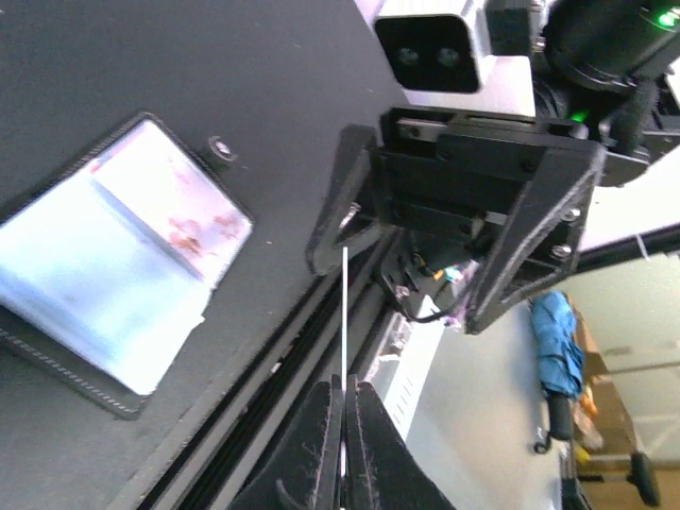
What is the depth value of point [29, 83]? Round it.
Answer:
21 cm.
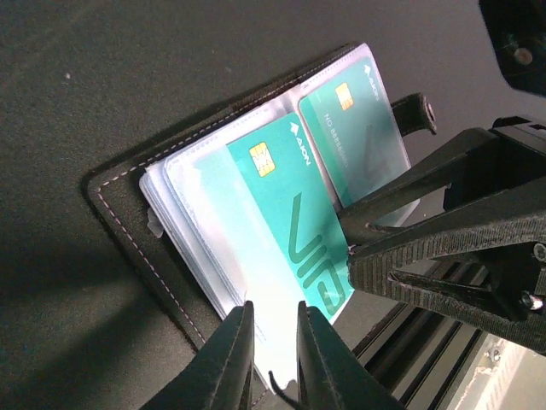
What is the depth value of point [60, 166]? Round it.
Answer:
9 cm.
